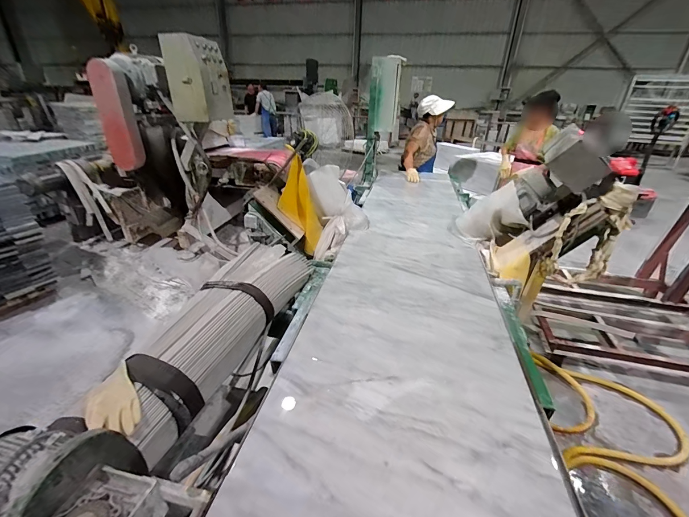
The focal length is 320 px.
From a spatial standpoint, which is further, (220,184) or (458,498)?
(220,184)

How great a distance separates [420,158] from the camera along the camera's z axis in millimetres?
2569

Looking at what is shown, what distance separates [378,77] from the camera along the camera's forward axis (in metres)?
2.103

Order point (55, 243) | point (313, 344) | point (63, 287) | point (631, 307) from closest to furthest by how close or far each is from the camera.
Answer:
1. point (313, 344)
2. point (63, 287)
3. point (55, 243)
4. point (631, 307)

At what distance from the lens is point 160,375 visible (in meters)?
0.818

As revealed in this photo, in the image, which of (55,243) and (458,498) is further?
(55,243)

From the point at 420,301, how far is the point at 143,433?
83.4cm

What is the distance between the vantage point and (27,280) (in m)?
1.512

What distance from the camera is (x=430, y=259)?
136.4 centimetres

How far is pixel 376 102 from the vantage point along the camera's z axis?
2183mm

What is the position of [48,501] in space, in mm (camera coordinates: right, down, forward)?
(-418, 343, 452)

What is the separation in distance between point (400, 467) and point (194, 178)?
89.89 inches

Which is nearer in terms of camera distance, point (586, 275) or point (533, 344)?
point (586, 275)

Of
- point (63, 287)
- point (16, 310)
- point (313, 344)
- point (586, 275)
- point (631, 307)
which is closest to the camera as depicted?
point (313, 344)

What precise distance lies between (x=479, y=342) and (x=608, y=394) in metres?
1.289

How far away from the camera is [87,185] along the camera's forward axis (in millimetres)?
1975

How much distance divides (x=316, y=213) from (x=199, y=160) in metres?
1.274

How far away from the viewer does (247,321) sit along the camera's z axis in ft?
3.395

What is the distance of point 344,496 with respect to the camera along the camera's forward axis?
55.4 centimetres

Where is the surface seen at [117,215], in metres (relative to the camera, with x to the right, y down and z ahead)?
(-1.507, -0.285, 2.129)

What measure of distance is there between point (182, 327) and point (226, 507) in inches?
22.09

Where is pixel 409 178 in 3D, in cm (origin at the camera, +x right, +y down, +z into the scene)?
(48.9, -59.6, 239.4)

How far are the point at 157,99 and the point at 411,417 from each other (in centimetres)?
232.6
